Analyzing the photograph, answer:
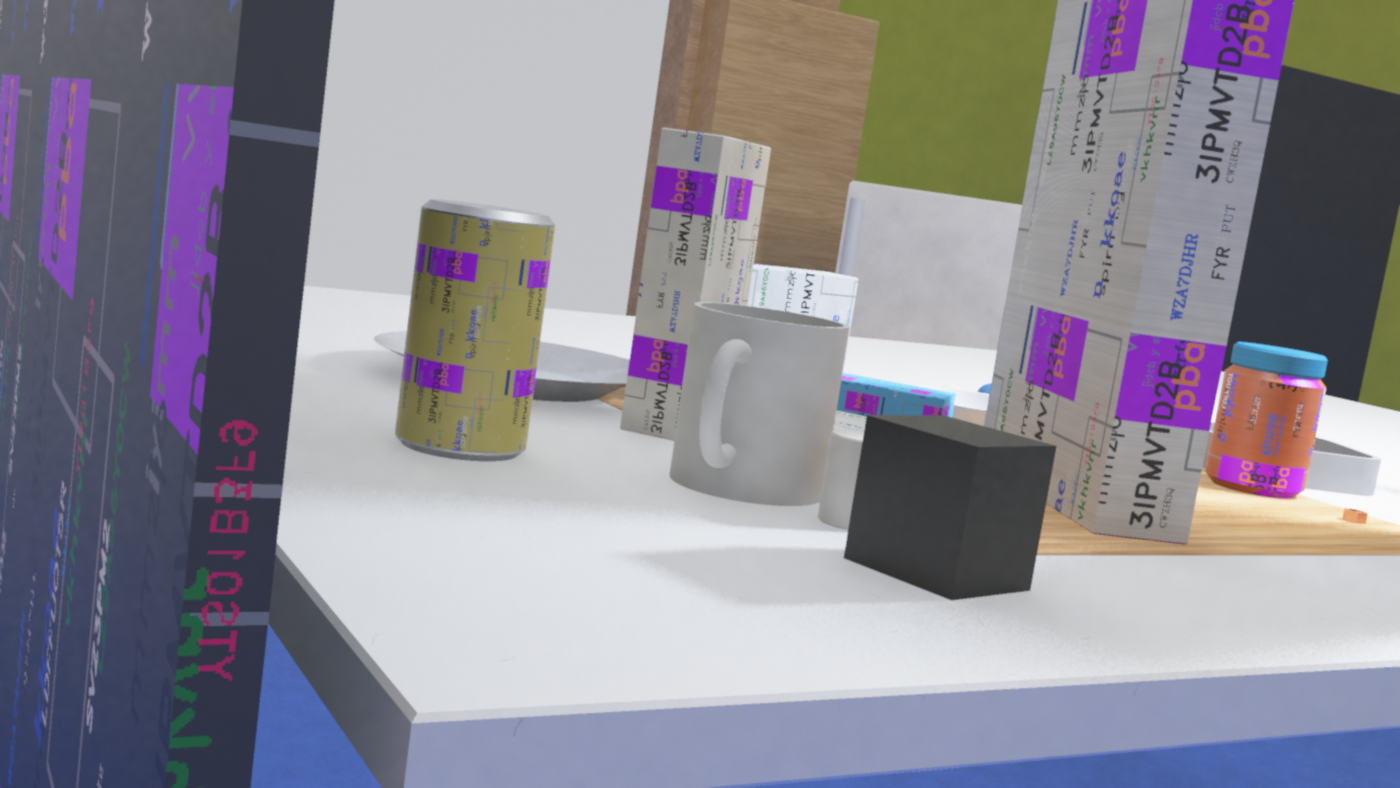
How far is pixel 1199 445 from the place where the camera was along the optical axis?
751 millimetres

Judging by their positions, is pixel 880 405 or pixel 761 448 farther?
pixel 880 405

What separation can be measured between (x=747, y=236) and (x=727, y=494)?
234 millimetres

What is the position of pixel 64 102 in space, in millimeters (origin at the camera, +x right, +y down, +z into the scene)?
(-269, -123, 618)

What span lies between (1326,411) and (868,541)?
48.02 inches

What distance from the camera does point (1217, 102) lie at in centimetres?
72.4

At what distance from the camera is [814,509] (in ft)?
2.344

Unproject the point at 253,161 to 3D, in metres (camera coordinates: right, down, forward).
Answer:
(-0.100, -0.052, 0.326)

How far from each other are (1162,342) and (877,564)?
22.9 cm

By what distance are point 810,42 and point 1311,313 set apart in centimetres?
123.4

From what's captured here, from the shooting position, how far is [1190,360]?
0.743m

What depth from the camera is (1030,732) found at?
0.493 metres

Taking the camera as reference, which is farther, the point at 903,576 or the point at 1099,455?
the point at 1099,455

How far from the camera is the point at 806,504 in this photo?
71.9 centimetres

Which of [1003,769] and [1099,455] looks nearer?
[1099,455]

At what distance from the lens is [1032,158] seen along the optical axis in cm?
90.4

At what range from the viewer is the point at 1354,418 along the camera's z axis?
1.615 metres

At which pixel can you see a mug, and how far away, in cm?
[758,404], 69.9 cm

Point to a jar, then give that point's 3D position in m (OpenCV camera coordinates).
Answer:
(1267, 420), at (0.369, 0.017, 0.949)
